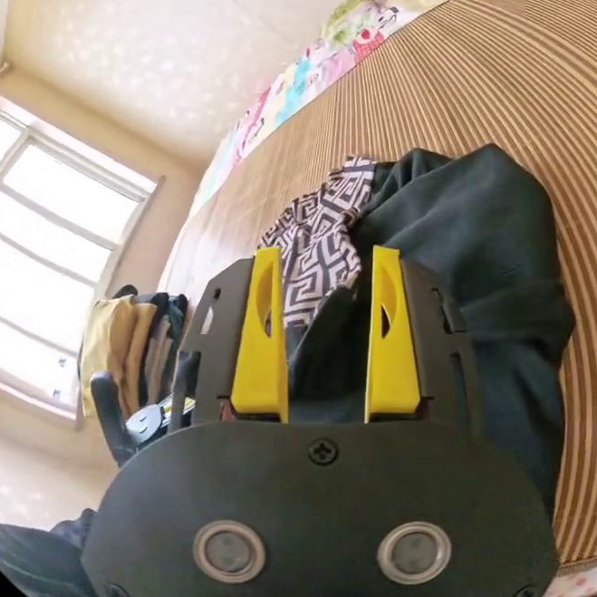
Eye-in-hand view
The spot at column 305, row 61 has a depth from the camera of 888 mm.
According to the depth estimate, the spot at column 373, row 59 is 425 mm from the camera.
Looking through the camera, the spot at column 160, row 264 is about 1891 mm away.
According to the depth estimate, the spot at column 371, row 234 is 257 mm from the camera.
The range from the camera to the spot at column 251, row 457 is 51 mm.
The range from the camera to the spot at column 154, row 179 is 1825 mm.
